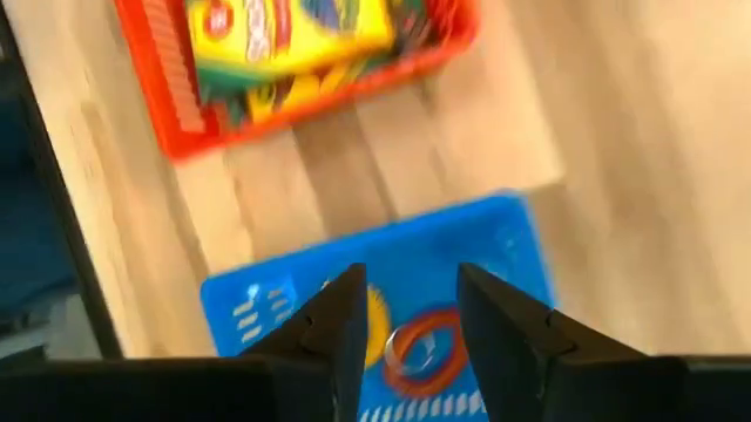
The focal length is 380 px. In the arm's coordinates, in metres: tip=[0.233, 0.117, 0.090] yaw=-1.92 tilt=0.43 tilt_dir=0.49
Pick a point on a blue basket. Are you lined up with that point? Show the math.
Blue basket: pixel (478, 232)
Spot straight below the gripper: (462, 232)
Error right in the picture ≈ 0.007 m
Error up in the picture ≈ 0.001 m
Picture right, in the arm's axes = (cos(yaw), sin(yaw)) = (cos(-1.92), sin(-1.92)) = (-0.342, -0.940)
Picture up, in the arm's axes = (-sin(yaw), cos(yaw)) = (0.940, -0.342)
Move = error right × picture right + error up × picture up = 0.007 × (-0.342, -0.940) + 0.001 × (0.940, -0.342) = (-0.001, -0.007) m
Target = tip + move = (0.233, 0.117) + (-0.001, -0.007) = (0.232, 0.110) m
Distance to move = √((-0.001)² + (-0.007)²) = 0.007 m
Lined up (within 0.02 m)? 0.007 < 0.02, so yes
